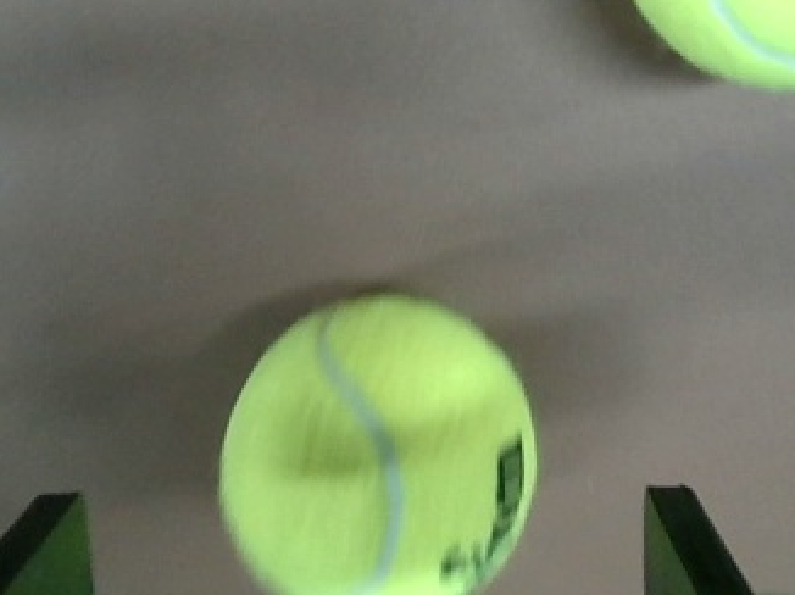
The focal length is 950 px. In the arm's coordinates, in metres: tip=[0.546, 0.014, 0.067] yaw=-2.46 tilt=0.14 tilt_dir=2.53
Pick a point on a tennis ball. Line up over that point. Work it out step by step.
Tennis ball: at (379, 466)
Spot straight below the gripper: (368, 474)
Error right in the picture ≈ 0.002 m
Error up in the picture ≈ 0.001 m
Picture right, in the arm's axes = (cos(yaw), sin(yaw)) = (cos(-2.46), sin(-2.46)) = (-0.777, -0.630)
Picture up, in the arm's axes = (-sin(yaw), cos(yaw)) = (0.630, -0.777)
Move = error right · picture right + error up · picture up = 0.002 · (-0.777, -0.630) + 0.001 · (0.630, -0.777) = (-0.001, -0.002) m
Target = tip + move = (0.546, 0.014) + (-0.001, -0.002) = (0.545, 0.012) m
Distance to move = √((-0.001)² + (-0.002)²) = 0.002 m
Lined up before moving (within 0.02 m)? 0.002 < 0.02, so yes
